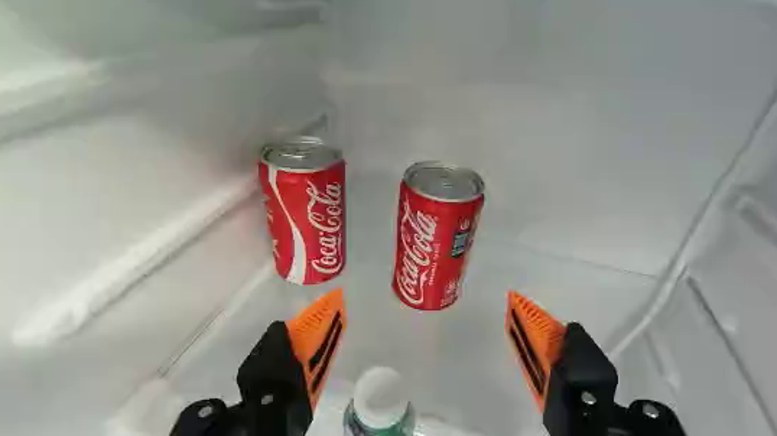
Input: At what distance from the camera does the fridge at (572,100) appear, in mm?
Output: 284 millimeters.
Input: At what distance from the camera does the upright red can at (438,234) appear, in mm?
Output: 233 millimeters.
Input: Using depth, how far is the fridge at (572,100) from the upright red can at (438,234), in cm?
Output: 16.9 centimeters.
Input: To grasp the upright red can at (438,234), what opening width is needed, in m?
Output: 0.056 meters.
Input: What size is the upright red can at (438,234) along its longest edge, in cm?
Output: 11.0 centimeters.
